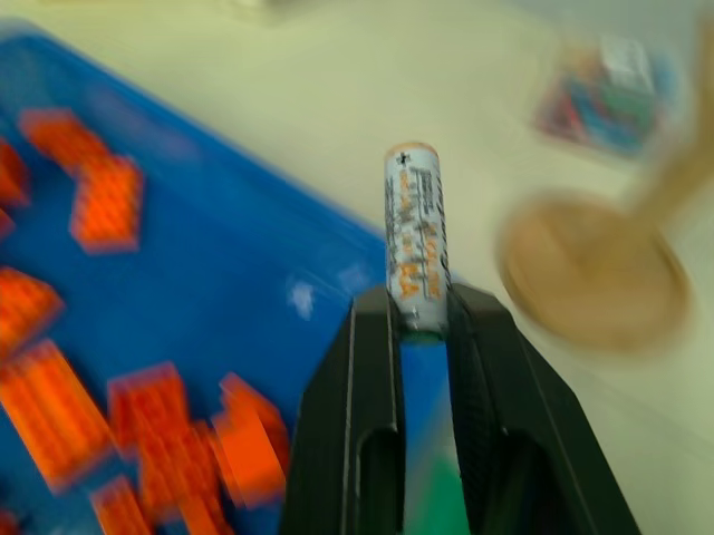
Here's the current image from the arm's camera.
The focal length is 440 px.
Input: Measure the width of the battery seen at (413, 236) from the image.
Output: 1.4 cm
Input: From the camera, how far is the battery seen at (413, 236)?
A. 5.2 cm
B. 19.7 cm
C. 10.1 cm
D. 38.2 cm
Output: C
